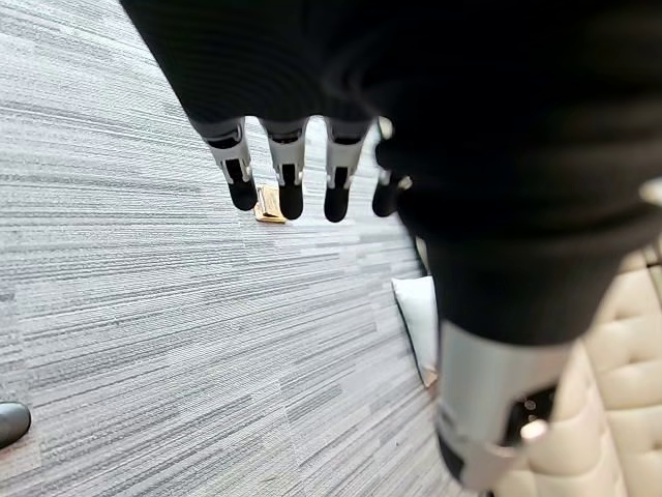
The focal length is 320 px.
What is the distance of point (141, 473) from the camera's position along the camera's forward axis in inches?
22.41

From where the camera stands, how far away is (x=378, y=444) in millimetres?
1007

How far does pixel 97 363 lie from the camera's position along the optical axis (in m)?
0.56

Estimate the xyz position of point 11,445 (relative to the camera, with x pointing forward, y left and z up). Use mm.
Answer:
(460, 468, -257)

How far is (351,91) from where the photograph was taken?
6.2cm

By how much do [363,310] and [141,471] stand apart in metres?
0.73

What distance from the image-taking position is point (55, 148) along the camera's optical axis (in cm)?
58.5

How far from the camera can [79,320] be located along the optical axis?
0.56 metres

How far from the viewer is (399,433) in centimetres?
109.6

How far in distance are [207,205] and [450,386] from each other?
0.81m

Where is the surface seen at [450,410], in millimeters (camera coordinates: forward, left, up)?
(66, -23, -29)

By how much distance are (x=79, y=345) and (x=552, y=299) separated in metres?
0.69

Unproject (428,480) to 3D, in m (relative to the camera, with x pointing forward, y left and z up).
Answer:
(1.144, -0.321, -0.749)

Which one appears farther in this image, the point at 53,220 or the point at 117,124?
the point at 117,124

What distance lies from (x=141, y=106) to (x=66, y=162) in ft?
0.70

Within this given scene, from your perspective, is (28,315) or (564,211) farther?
(28,315)

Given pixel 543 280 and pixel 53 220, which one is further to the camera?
pixel 53 220

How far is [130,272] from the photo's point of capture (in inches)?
24.87

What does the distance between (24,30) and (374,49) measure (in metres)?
0.89

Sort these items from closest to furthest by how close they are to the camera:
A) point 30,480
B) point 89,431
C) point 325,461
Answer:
point 30,480, point 89,431, point 325,461

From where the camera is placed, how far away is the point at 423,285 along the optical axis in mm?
1243

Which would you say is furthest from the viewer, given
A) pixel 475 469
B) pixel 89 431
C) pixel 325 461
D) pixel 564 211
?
pixel 325 461

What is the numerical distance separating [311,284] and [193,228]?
0.37 meters
